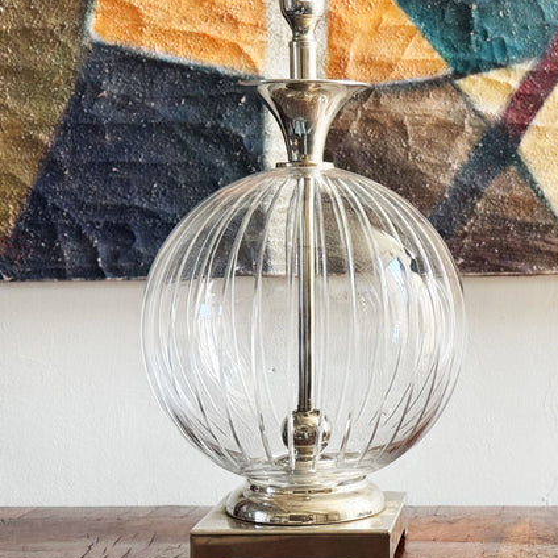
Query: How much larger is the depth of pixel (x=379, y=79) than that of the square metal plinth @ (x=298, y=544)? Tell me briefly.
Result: The range offset of pixel (x=379, y=79) beyond the square metal plinth @ (x=298, y=544) is 26 cm.
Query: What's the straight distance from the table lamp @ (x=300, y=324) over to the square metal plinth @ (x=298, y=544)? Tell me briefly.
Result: As the crow flies, the table lamp @ (x=300, y=324) to the square metal plinth @ (x=298, y=544) is 20 cm.
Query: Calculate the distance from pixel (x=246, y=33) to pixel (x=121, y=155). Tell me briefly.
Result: A string stretched from pixel (x=246, y=33) to pixel (x=121, y=155) would measure 19 cm.
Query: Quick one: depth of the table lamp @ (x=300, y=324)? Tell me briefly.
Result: The camera sees the table lamp @ (x=300, y=324) at a depth of 167 cm.
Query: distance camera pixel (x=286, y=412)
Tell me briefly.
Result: The estimated depth of pixel (x=286, y=412) from the camera is 166 cm.
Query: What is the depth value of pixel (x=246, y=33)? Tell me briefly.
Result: The distance from the camera to pixel (x=246, y=33) is 189 cm.
